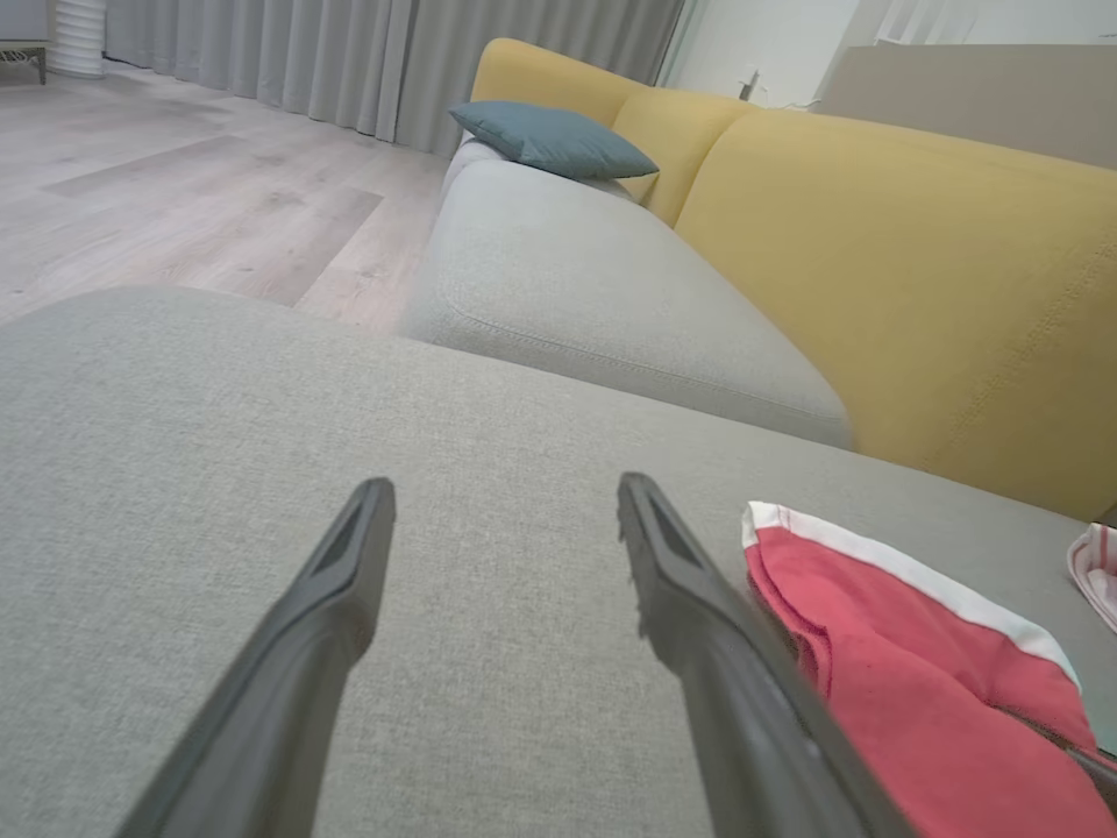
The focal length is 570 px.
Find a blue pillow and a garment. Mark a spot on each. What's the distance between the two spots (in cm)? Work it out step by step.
Blue pillow: pixel (549, 140), depth: about 155.8 cm
Garment: pixel (897, 651), depth: about 20.3 cm
Difference in the image plane: about 91.4 cm
Depth difference = 155.8 - 20.3 = 135.5 cm
Distance = sqrt(difference in the image plane^2 + depth difference^2) = sqrt(91.4^2 + 135.5^2) = 163.4 cm
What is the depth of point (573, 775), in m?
0.186
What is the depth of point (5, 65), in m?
2.363
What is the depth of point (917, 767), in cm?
18.1
